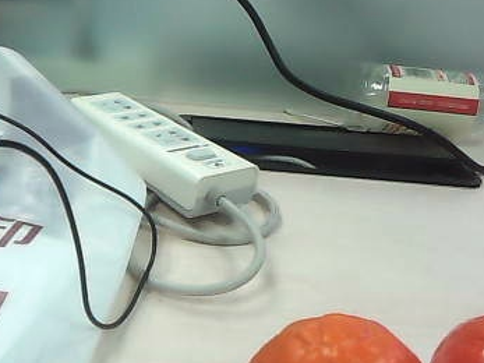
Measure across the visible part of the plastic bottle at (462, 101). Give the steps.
Real span ≈ 5.9 cm
Opposite edges: (459, 137), (466, 73)
Apparent span = √((466 - 459)² + (137 - 73)²) = 64 px
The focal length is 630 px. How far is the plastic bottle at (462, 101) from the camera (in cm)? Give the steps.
Depth = focal length · real span / apparent span = 630 · 5.9 / 64 = 58.1 cm
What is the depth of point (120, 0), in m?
0.62
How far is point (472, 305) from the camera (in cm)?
39.4
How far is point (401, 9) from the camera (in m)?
0.61
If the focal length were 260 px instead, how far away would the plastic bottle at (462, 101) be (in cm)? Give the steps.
Depth = focal length · real span / apparent span = 260 · 5.9 / 64 = 24.0 cm
